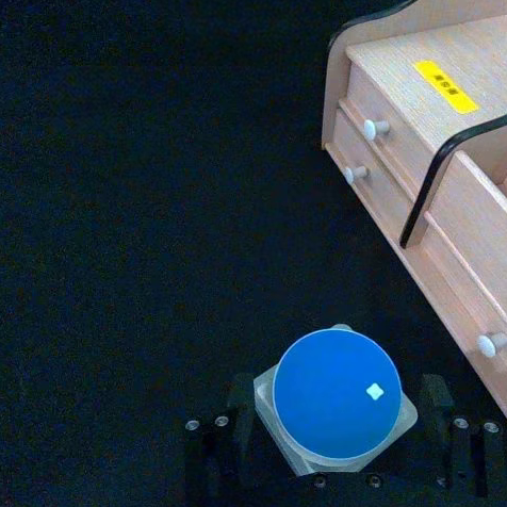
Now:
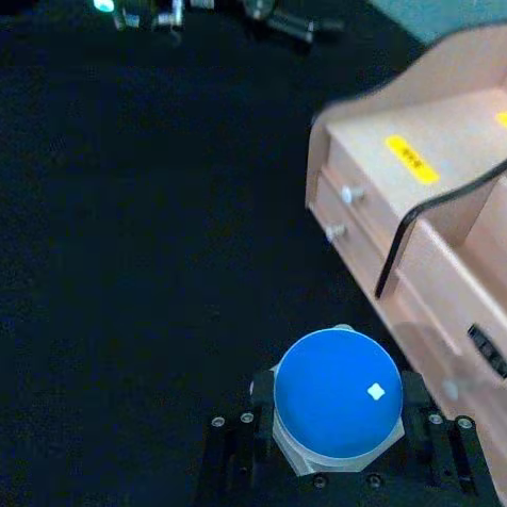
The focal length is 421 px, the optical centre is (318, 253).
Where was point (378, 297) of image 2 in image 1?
[404, 246]
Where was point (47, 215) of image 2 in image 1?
[38, 158]
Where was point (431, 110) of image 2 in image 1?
[467, 31]
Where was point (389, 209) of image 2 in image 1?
[421, 142]
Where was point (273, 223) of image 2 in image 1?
[285, 166]
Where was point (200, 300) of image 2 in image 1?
[207, 249]
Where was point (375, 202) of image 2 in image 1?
[403, 136]
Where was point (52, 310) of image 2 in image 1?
[46, 260]
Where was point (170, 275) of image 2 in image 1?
[174, 222]
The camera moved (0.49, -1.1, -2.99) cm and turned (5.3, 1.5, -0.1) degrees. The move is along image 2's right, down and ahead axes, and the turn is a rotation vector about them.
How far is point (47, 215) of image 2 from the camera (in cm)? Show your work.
Match in image 1: (38, 158)
Lens distortion: small
Corrected for the turn = (38, 158) rotated by (-5.3, -1.5, 0.1) degrees = (27, 196)
Parallax in x = 27 − 47 = -20 px
Pixels from centre = 27 − 318 = -291 px
Depth = (focal length × move right − pixels from centre × move ahead) ÷ parallax = (421 × 0.49 − (-291) × (-2.99)) ÷ (-20) = (206.29 − 870.09) ÷ (-20) = -663.8 ÷ (-20) = 33.2 cm
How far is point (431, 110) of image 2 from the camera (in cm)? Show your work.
Match in image 1: (467, 31)
Lens distortion: small
Corrected for the turn = (467, 31) rotated by (-5.3, -1.5, 0.1) degrees = (449, 80)
Parallax in y = 80 − 110 = -30 px
Pixels from centre = 80 − 253 = -173 px
Depth = (focal length × move down − pixels from centre × move ahead) ÷ parallax = (421 × (-1.1) − (-173) × (-2.99)) ÷ (-30) = (-463.1 − 517.27) ÷ (-30) = -980.37 ÷ (-30) = 32.7 cm
